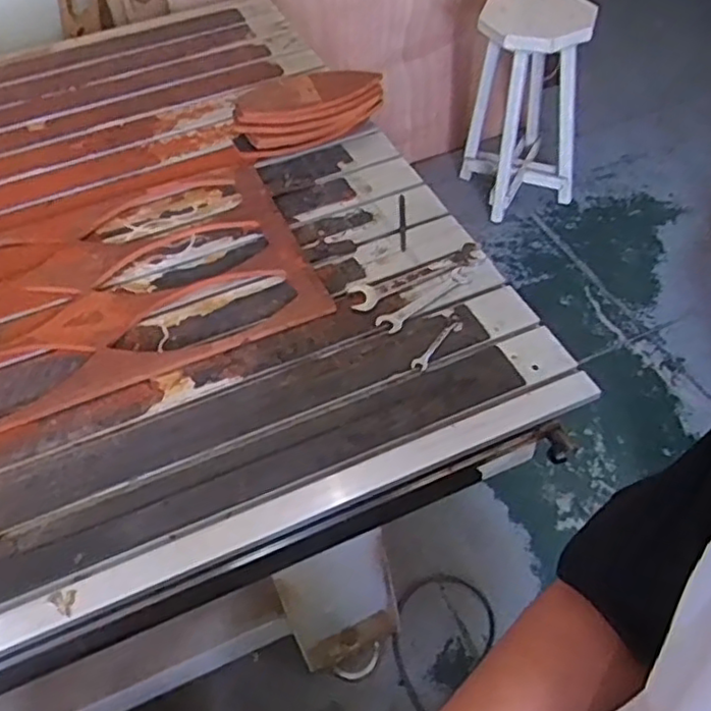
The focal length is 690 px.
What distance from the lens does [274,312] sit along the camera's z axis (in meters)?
1.134

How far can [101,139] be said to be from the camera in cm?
146.8

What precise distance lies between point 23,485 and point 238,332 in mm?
379

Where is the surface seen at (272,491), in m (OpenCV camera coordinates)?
(-0.110, 0.181, 0.916)

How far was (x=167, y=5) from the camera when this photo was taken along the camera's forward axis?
82.88 inches

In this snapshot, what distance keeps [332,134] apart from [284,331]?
1.741 feet

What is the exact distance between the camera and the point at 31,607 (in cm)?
84.6

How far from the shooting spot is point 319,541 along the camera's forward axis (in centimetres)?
98.8

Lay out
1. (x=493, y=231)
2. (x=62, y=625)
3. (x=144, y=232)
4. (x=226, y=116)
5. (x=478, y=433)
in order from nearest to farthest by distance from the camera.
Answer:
(x=62, y=625)
(x=478, y=433)
(x=144, y=232)
(x=226, y=116)
(x=493, y=231)

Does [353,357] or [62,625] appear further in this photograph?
[353,357]

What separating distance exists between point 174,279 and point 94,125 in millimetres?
550

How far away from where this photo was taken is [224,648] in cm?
129.3

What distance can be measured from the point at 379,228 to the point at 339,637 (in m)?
0.835

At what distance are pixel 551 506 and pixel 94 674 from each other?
107.1 centimetres

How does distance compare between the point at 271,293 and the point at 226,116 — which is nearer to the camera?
the point at 271,293

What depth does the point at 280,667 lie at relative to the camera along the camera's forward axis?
1.451 m

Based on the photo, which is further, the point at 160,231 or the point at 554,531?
the point at 554,531

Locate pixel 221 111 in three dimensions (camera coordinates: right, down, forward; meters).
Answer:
(-0.291, -0.530, 1.497)

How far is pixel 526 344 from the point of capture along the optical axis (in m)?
1.051

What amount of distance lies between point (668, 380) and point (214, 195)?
1356mm

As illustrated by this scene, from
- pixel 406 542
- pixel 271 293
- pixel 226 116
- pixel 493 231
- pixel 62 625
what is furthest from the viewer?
pixel 493 231

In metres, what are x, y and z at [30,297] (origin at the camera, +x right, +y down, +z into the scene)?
(-0.551, -0.097, 1.165)

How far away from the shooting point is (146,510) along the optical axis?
92.5cm
